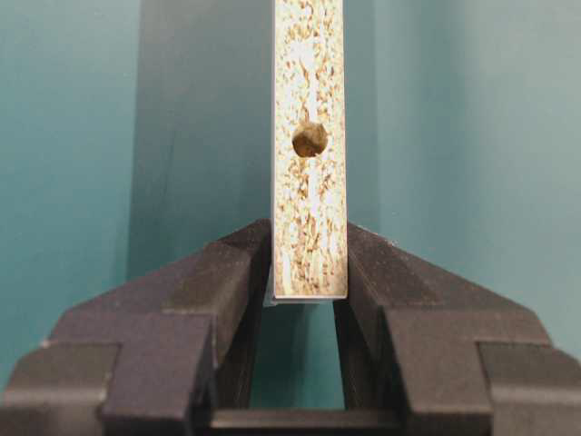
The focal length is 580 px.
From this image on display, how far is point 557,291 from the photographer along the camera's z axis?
10.5 centimetres

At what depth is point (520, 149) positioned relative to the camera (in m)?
0.177

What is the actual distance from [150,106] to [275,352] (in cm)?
8.1

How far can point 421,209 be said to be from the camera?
0.173 meters

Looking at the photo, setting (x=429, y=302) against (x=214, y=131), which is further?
(x=214, y=131)

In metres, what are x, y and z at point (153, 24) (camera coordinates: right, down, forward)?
(-0.040, -0.058, 0.177)

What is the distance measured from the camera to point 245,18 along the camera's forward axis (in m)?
0.179

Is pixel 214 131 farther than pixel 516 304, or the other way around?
pixel 214 131

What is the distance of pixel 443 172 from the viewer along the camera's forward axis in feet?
0.574

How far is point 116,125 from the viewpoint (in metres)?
0.171

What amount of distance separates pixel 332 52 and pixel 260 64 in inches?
2.64

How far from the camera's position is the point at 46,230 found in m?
0.166

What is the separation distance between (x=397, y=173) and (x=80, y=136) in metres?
0.095

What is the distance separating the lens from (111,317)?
0.087 m

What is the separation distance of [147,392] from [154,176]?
0.351 ft

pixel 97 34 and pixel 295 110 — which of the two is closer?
pixel 295 110

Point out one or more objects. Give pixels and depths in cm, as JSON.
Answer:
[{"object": "speckled board", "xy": [309, 208], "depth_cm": 10.9}]

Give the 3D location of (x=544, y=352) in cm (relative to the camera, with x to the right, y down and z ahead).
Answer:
(3.9, 2.1, 8.6)
